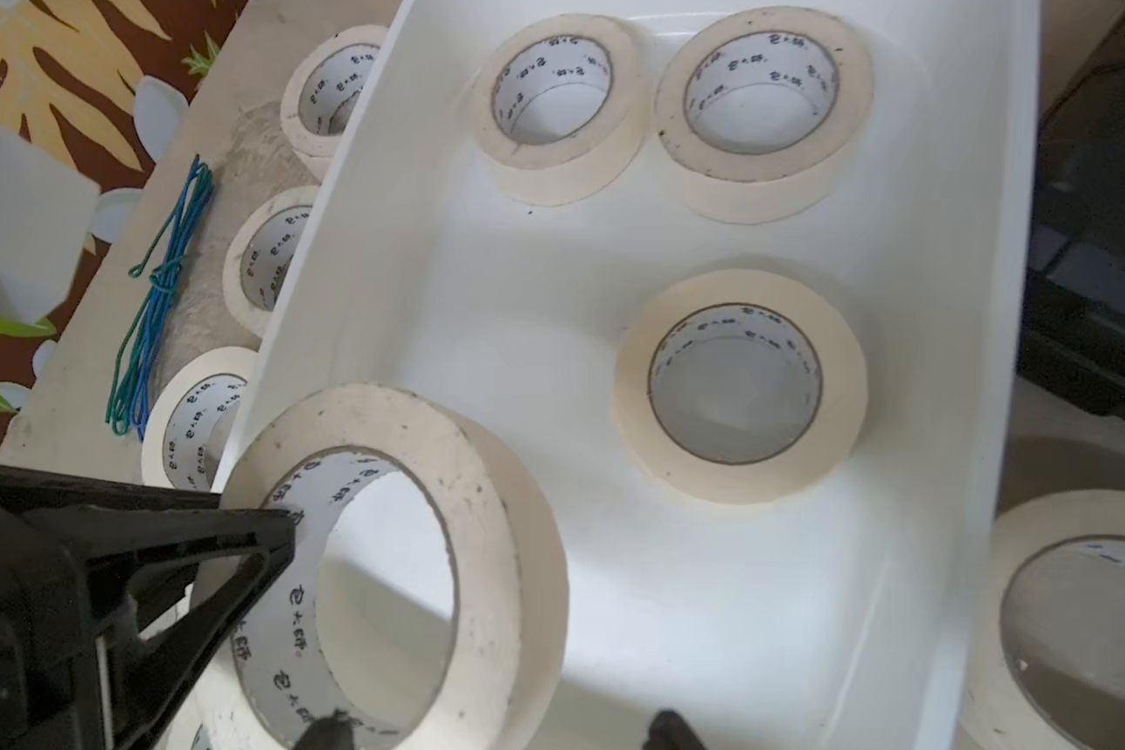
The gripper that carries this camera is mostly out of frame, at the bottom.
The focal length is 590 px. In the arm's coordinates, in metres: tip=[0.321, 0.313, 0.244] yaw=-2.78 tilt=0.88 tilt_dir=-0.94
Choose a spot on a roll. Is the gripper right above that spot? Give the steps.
Roll: pixel (764, 90)
Spot straight below the gripper: (633, 688)
Error right in the image ≈ 0.110 m
Error up in the image ≈ 0.326 m
Image right, in the arm's axes = (cos(yaw), sin(yaw)) = (cos(-2.78), sin(-2.78)) = (-0.935, -0.354)
Image up, in the arm's axes = (-sin(yaw), cos(yaw)) = (0.354, -0.935)
Move = error right · image right + error up · image up = 0.110 · (-0.935, -0.354) + 0.326 · (0.354, -0.935) = (0.013, -0.344) m
Target = tip + move = (0.321, 0.313) + (0.013, -0.344) = (0.334, -0.031) m
Distance to move = √(0.013² + (-0.344)²) = 0.344 m
Lined up (within 0.02 m)? 0.344 ≥ 0.02, so no
